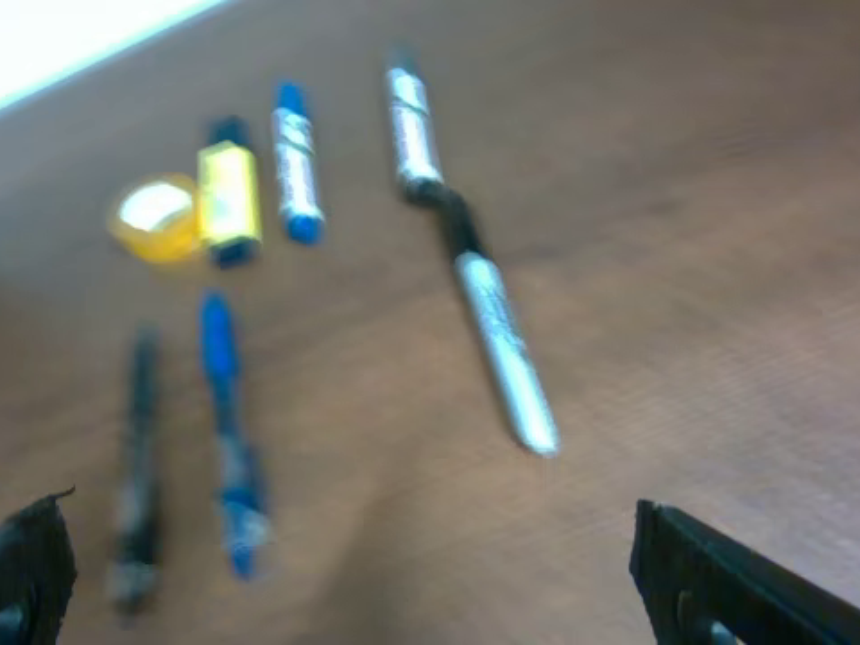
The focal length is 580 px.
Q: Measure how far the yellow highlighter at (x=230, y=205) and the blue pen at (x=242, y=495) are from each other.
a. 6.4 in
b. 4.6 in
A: a
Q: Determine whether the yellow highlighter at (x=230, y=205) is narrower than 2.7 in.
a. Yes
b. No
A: a
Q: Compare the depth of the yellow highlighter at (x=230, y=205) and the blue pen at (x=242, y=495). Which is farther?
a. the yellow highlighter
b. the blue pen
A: a
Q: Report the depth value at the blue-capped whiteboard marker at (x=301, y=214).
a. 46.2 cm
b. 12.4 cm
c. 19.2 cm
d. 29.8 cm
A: d
